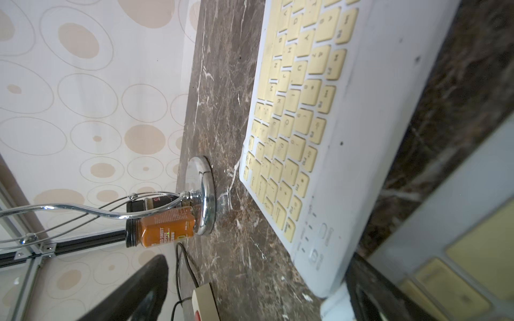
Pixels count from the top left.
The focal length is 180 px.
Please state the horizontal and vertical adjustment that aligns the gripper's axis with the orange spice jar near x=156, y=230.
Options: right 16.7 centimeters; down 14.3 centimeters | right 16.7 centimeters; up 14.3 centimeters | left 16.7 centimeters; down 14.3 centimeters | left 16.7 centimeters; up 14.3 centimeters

left 16.7 centimeters; down 14.3 centimeters

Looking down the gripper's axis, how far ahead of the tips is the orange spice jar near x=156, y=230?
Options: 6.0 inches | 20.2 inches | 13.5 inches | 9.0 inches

6.0 inches

